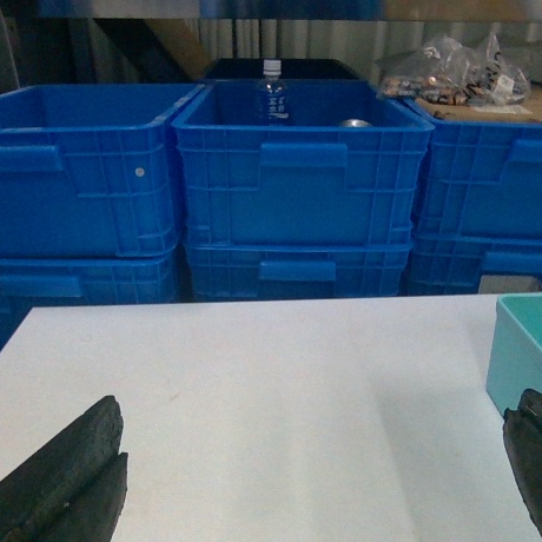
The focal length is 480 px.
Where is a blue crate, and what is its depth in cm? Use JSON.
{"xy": [310, 182], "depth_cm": 59.5}
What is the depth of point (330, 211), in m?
0.618
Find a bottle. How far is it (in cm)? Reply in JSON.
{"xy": [271, 97], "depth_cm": 85.0}
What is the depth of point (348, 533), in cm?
34.0
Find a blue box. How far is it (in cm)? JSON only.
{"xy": [530, 182], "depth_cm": 63.7}
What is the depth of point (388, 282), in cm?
67.7
